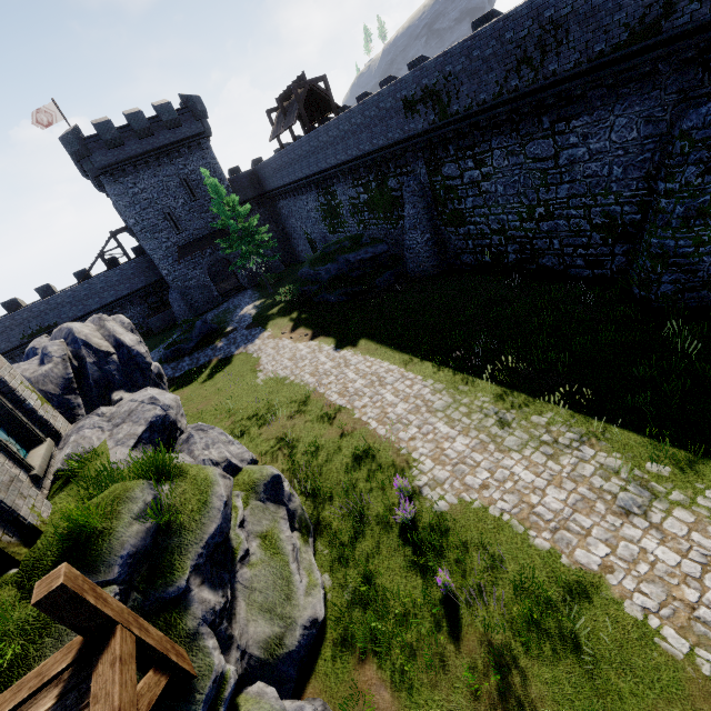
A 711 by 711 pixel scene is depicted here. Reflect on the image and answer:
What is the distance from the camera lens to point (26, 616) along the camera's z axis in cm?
511

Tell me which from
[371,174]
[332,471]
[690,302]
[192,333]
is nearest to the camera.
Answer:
[332,471]

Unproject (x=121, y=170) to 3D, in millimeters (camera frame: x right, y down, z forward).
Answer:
(-19981, -15804, 30375)

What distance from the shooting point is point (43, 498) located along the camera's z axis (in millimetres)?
7352

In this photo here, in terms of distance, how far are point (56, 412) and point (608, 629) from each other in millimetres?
13757

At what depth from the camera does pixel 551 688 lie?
5562 mm

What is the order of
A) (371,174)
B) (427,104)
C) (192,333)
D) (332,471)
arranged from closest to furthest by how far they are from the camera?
1. (332,471)
2. (427,104)
3. (371,174)
4. (192,333)

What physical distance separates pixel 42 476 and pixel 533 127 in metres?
19.7

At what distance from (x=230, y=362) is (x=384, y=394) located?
12.4 meters

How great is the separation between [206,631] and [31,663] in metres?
2.22

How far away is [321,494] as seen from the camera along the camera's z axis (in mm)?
10367

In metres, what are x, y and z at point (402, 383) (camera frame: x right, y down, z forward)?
(1.83, 1.10, 13.74)

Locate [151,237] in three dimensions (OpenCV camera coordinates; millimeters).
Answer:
(-18870, -10952, 32906)

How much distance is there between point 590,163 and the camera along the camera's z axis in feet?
44.5

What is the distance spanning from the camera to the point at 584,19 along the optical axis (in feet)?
36.6

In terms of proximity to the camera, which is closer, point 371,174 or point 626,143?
point 626,143

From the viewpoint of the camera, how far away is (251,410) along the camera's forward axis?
1548cm

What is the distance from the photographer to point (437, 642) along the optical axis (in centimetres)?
645

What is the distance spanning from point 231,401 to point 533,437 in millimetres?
12916

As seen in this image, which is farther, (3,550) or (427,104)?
(427,104)

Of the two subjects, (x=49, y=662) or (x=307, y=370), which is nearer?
(x=49, y=662)

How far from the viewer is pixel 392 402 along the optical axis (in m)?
13.0

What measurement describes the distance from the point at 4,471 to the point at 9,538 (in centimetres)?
132
